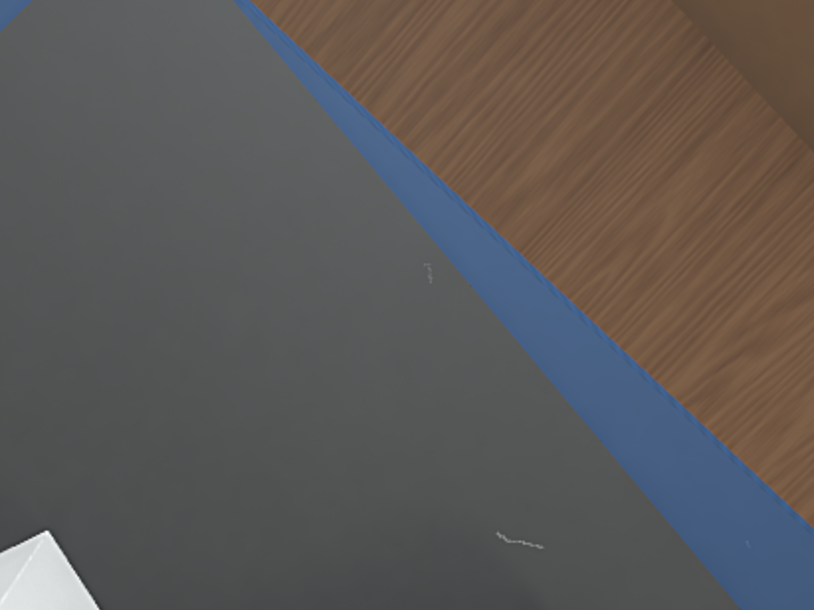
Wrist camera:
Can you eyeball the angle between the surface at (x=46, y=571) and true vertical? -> 0 deg
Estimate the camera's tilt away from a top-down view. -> 12 deg
